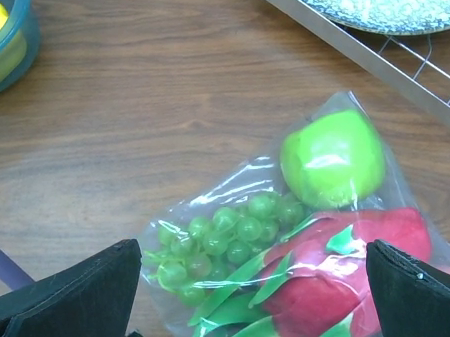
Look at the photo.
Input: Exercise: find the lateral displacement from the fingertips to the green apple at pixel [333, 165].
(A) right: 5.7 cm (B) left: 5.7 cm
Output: (A)
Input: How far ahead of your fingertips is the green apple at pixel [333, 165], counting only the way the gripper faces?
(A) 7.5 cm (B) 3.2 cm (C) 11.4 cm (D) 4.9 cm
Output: (C)
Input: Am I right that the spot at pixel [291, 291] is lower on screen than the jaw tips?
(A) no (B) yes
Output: (B)
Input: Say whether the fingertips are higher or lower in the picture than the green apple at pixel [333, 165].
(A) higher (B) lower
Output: (B)
